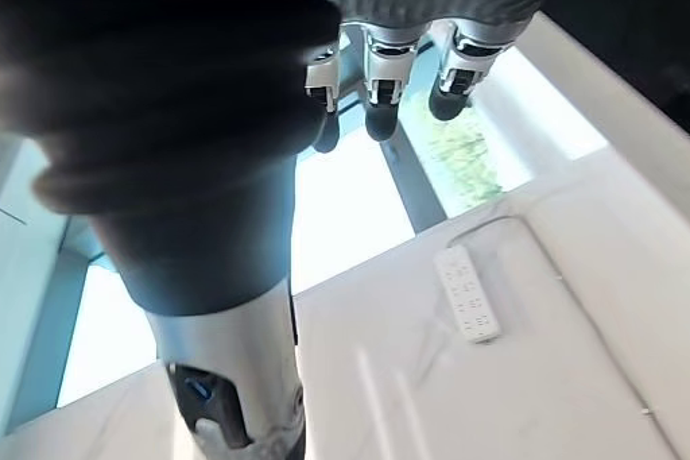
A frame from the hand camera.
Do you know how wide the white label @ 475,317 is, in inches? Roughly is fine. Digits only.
3
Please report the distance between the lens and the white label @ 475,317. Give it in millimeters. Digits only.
831
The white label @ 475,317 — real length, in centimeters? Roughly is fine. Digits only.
22
